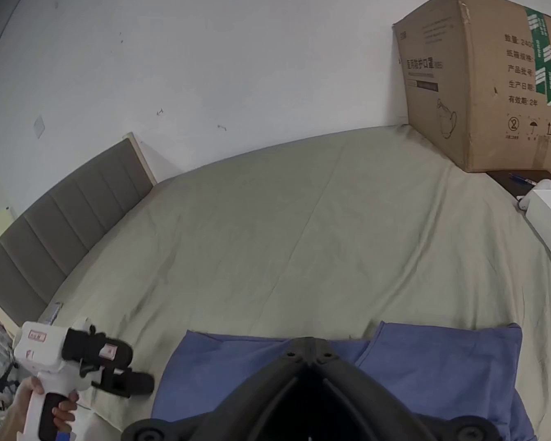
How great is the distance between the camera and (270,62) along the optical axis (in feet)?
3.108

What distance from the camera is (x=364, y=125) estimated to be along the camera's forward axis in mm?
1026

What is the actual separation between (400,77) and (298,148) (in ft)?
1.956

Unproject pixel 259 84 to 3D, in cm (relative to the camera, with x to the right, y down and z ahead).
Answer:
(-9.4, -65.7, 101.9)

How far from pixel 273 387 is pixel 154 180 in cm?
160.9

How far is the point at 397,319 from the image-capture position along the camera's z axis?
24.6 cm

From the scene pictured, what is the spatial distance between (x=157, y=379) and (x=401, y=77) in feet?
4.299

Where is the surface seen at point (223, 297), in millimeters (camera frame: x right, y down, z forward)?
(-91, 128, 379)

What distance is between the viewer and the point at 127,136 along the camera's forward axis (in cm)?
123.5

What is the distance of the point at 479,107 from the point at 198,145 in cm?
128.0

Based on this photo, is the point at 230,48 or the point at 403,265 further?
the point at 230,48

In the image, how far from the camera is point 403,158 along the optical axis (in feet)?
2.048

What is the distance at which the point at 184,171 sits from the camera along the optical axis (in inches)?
53.81

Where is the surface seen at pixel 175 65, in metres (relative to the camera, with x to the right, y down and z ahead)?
(-0.549, -0.818, 1.008)

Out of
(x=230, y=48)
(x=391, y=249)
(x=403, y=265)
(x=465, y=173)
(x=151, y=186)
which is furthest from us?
(x=151, y=186)

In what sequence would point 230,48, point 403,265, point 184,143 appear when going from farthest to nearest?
1. point 184,143
2. point 230,48
3. point 403,265

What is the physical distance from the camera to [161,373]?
0.281 metres

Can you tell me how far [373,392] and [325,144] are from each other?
954 millimetres

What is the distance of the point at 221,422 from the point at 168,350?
34.7 cm

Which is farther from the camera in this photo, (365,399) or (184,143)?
(184,143)

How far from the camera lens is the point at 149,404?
0.766 ft

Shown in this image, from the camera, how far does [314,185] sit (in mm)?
622
